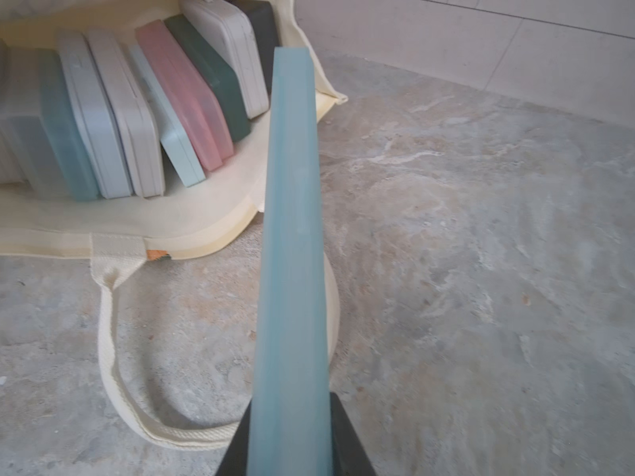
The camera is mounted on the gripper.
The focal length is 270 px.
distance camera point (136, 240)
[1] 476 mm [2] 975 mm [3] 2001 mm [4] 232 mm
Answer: [4]
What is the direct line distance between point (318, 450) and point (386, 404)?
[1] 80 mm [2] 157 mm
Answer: [2]
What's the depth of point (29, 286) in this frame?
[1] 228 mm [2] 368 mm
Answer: [1]
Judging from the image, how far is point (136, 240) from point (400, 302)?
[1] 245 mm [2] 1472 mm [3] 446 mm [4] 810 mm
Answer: [1]
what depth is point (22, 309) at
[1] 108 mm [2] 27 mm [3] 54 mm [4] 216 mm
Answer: [4]
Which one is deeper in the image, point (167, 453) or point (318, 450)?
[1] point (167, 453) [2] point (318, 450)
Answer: [1]
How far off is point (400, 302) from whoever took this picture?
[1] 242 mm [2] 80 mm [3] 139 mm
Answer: [1]
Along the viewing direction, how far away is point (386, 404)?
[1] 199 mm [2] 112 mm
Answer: [1]
